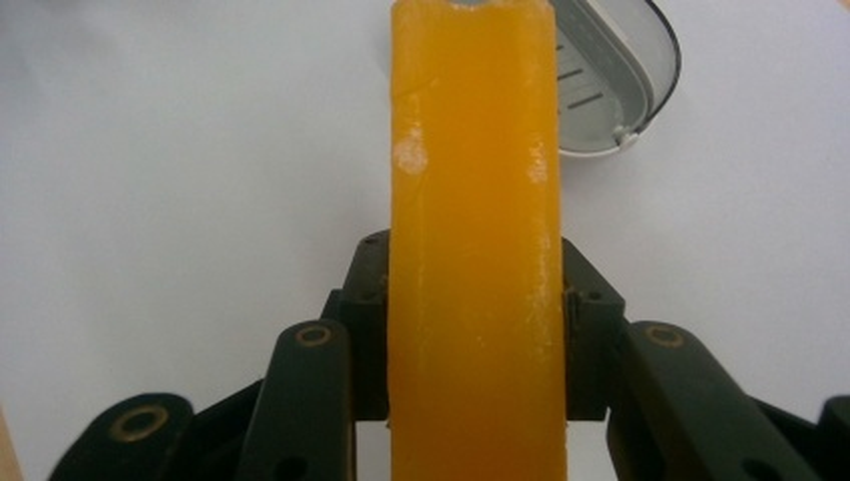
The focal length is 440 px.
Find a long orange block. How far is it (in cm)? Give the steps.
Position in the image: (476, 285)
Opposite edges: (391, 240), (558, 240)
Span in the image = 558 − 391 = 167 px
Real span ≈ 3.0 cm
Distance from the camera = focal length × real span / span in the image = 440 × 3.0 / 167 = 7.9 cm
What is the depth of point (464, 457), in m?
0.07
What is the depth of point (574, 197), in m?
0.23
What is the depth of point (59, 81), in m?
0.24
